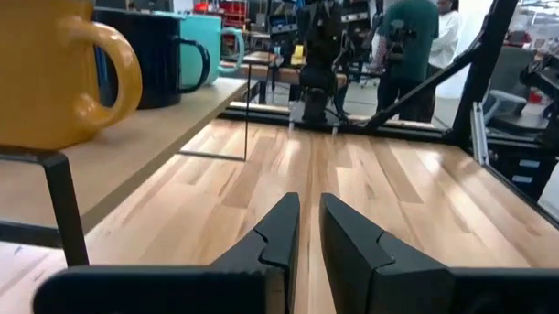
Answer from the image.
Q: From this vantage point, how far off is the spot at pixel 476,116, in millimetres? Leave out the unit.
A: 686
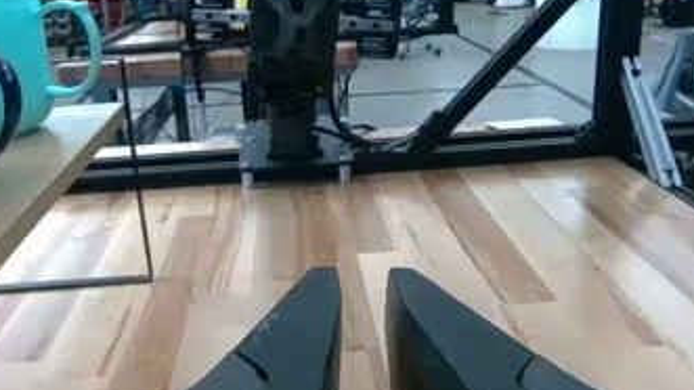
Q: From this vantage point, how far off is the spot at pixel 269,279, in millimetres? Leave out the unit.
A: 550
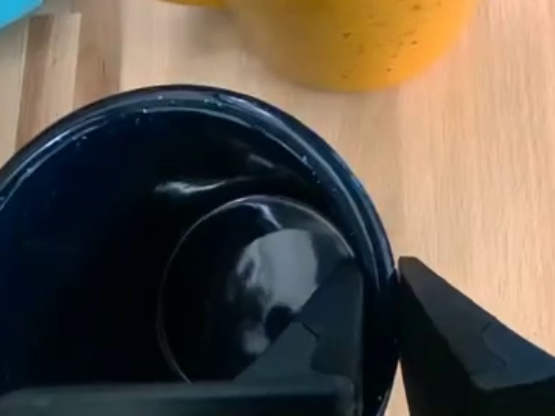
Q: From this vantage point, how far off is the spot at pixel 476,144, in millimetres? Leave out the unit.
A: 179
